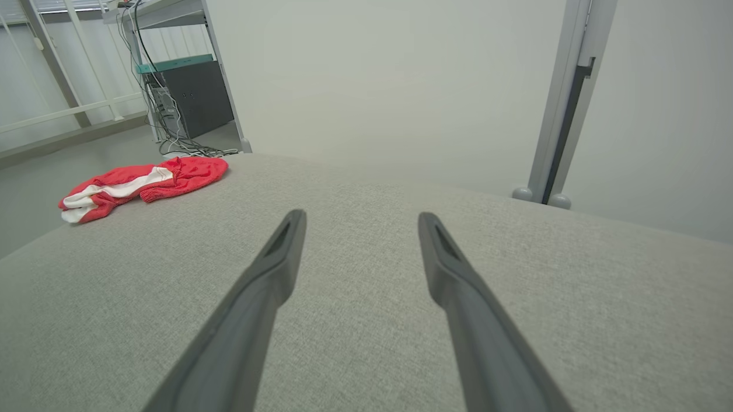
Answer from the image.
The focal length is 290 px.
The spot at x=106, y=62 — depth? 2.22 metres.
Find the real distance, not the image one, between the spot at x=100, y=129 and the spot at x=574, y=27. Just about 3.17 metres.
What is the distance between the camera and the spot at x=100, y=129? 2.27 metres from the camera.
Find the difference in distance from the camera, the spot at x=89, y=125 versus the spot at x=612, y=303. 2.09 metres, approximately.
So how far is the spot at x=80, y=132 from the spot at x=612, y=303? Approximately 3.29 metres.
